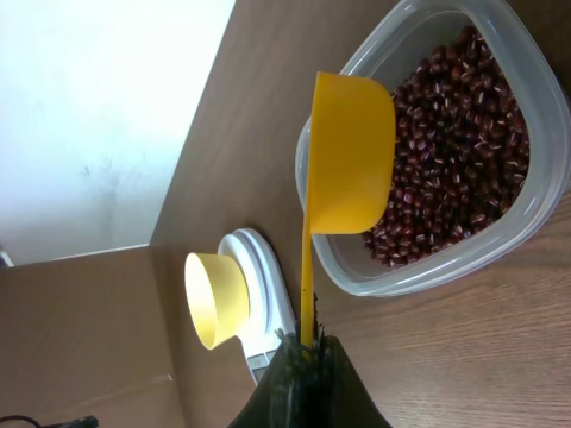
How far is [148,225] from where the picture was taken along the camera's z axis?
1.15m

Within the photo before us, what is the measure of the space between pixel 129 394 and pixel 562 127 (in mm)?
1249

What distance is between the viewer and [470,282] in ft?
0.78

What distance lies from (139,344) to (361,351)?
1006 mm

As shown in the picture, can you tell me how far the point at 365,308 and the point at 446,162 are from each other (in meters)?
0.18

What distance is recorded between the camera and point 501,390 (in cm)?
22.5

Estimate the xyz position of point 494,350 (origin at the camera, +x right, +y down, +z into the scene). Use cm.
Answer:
(12.8, 8.4, 22.6)

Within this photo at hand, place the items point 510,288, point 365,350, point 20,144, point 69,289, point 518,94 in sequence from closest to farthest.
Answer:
1. point 518,94
2. point 510,288
3. point 365,350
4. point 20,144
5. point 69,289

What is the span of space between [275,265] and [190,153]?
385 mm

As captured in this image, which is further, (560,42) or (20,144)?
(20,144)

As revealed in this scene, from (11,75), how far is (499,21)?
0.59 metres

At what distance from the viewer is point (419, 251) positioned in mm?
213

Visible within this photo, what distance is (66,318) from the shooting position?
1.12 meters

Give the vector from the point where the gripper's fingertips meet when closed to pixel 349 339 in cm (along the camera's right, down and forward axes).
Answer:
(5.3, 8.4, 26.7)

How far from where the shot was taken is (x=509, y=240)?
140 millimetres

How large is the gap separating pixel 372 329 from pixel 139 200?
0.79 m

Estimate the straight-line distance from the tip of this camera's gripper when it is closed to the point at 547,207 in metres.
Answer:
0.10

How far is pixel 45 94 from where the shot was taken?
57.0 centimetres

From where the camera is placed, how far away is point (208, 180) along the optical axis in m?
0.68

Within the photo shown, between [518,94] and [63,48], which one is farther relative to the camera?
[63,48]

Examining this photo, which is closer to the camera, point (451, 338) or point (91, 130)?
point (451, 338)

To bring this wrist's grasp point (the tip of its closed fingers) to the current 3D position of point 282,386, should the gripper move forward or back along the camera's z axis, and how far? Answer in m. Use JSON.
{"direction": "back", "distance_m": 0.028}

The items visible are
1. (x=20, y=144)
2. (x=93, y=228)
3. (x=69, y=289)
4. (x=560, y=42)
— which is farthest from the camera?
(x=69, y=289)

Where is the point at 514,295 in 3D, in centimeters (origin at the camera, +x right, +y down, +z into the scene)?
(13.1, 4.7, 21.0)

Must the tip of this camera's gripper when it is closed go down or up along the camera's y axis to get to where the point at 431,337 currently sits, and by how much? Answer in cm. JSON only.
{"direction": "down", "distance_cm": 5.4}

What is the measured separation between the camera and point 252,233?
489mm

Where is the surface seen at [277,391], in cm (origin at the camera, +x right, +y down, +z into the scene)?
(-0.1, 3.0, 6.5)
